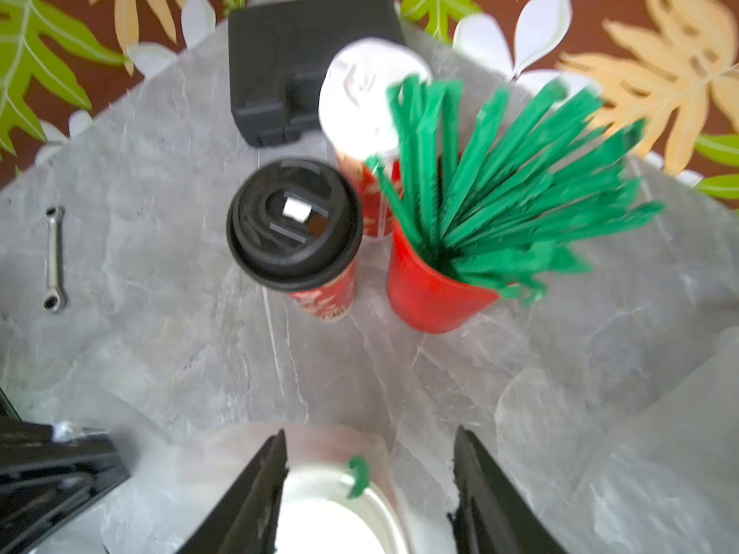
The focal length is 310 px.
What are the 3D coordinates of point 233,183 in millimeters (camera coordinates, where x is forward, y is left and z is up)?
(410, 182, 117)

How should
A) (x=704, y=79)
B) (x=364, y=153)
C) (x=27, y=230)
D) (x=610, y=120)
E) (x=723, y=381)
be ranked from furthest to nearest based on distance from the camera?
(x=610, y=120)
(x=27, y=230)
(x=704, y=79)
(x=723, y=381)
(x=364, y=153)

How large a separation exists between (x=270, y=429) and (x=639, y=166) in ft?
1.792

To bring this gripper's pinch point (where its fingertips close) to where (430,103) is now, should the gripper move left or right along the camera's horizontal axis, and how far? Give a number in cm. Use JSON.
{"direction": "right", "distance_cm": 3.9}

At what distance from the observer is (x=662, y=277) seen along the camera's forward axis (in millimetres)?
369

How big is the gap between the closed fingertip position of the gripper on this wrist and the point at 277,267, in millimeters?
118

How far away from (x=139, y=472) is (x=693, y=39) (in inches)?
27.91

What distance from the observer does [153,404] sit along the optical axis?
0.325 meters

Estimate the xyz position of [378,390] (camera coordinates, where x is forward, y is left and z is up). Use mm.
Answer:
(330, -10, -112)

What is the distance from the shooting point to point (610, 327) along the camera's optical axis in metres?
0.351

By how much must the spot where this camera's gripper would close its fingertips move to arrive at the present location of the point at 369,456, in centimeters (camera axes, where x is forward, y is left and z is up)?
(21.5, -0.2, -11.7)

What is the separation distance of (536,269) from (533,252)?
0.052ft

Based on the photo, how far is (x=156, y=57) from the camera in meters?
0.518

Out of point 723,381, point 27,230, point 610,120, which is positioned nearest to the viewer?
point 723,381

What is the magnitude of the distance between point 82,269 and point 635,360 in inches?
25.37

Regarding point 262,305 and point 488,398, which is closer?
point 488,398

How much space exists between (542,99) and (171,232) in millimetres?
409

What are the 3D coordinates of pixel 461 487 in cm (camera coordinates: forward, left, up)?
(9.3, -2.7, -5.8)

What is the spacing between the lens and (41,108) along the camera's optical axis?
439 mm

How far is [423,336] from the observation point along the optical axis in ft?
1.140

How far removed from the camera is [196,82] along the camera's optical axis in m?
0.466

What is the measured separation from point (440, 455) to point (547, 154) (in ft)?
0.874

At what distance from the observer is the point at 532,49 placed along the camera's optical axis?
441mm

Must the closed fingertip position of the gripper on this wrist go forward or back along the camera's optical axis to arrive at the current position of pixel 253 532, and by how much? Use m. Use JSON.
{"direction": "back", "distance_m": 0.021}

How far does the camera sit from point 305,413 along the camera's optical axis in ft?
1.059

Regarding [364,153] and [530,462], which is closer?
[364,153]
